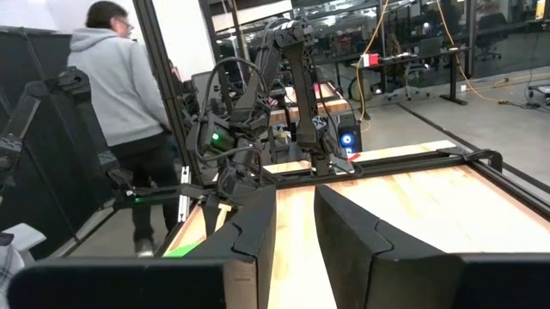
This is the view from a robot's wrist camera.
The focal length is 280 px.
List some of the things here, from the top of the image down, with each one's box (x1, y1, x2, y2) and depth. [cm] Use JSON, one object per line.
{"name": "black office chair", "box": [475, 13, 507, 61], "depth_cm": 374.0}
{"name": "black desk", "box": [358, 48, 470, 106], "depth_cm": 391.2}
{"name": "red and white box", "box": [361, 53, 379, 67], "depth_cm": 362.6}

